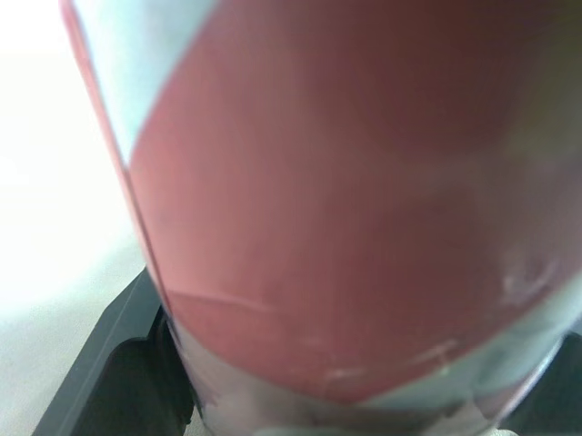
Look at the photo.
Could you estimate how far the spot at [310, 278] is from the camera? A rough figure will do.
~5 centimetres

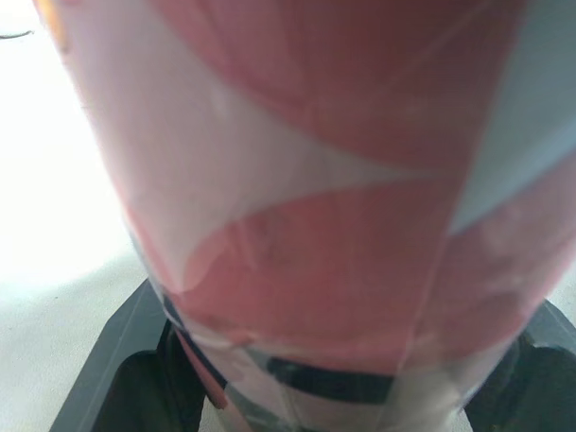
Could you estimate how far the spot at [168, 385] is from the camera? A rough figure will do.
~6 centimetres

